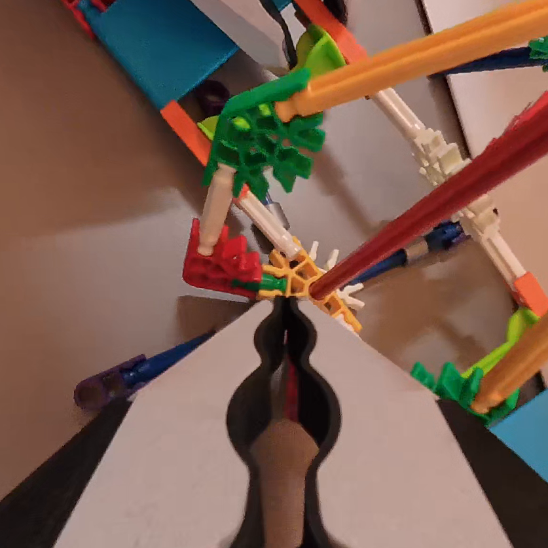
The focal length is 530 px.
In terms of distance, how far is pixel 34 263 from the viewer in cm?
16.9

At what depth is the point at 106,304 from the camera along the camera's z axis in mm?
170

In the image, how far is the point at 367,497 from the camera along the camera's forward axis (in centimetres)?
7.2

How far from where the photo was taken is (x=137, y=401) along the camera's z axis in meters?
0.092

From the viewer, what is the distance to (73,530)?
6.7cm

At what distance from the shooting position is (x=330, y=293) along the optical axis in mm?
165

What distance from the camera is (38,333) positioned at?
0.163m
